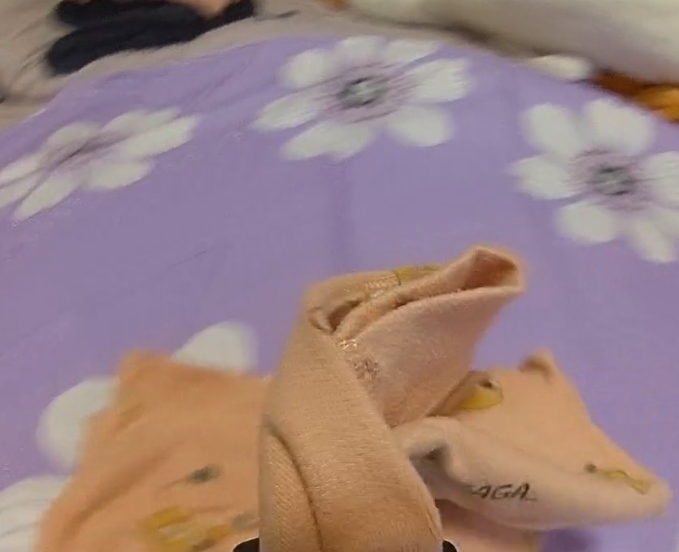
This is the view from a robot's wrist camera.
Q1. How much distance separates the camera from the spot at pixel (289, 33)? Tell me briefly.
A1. About 643mm.

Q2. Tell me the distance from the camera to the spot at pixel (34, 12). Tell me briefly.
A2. I'd estimate 728mm.

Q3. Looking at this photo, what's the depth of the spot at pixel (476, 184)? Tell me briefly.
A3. About 457mm.

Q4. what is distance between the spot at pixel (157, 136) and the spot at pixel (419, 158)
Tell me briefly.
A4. Somewhere around 295mm.

